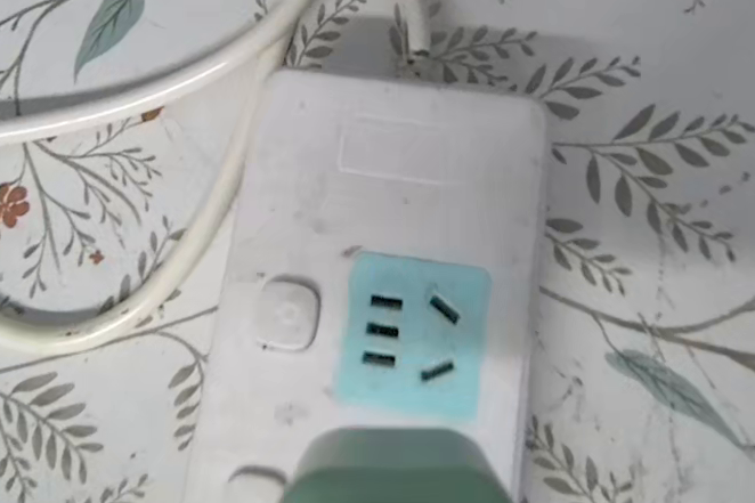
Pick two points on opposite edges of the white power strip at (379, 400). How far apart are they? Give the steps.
Real size ≈ 7.7 cm
Opposite edges: (210, 370), (523, 426)
Size in pixels = √((523 - 210)² + (426 - 370)²) = 318 px
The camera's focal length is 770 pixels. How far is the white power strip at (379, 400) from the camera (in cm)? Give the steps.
Depth = focal length × real size / size in pixels = 770 × 7.7 / 318 = 18.6 cm
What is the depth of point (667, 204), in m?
0.217
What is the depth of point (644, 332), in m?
0.210
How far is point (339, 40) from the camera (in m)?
0.239
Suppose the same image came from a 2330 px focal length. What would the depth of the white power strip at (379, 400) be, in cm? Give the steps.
Depth = focal length × real size / size in pixels = 2330 × 7.7 / 318 = 56.4 cm
